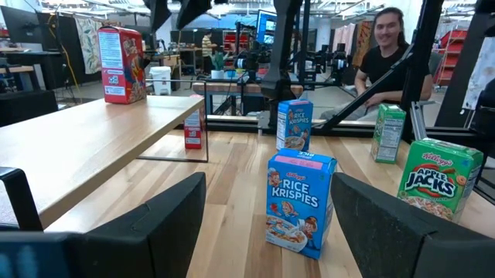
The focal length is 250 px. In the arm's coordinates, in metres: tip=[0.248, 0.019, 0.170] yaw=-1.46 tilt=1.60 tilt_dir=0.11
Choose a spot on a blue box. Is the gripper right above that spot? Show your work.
Blue box: at (302, 202)
Where the gripper would land: below the picture
Error right in the picture ~ 0.051 m
Error up in the picture ~ 0.157 m
Picture right, in the arm's axes = (cos(yaw), sin(yaw)) = (cos(-1.46), sin(-1.46)) = (0.111, -0.994)
Picture up, in the arm's axes = (-sin(yaw), cos(yaw)) = (0.994, 0.111)
Move = error right * picture right + error up * picture up = 0.051 * (0.111, -0.994) + 0.157 * (0.994, 0.111) = (0.162, -0.033) m
Goal = tip + move = (0.248, 0.019) + (0.162, -0.033) = (0.410, -0.014) m
Length of the move = sqrt(0.162**2 + (-0.033)**2) = 0.165 m
Lined up (within 0.02 m)? 0.165 >= 0.02, so no
